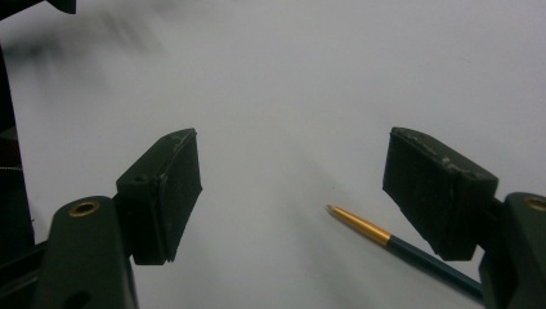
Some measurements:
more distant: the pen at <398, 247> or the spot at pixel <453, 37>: The spot at pixel <453, 37>.
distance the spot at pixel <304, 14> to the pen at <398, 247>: 25.7 cm.
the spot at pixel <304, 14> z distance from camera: 30.6 cm.
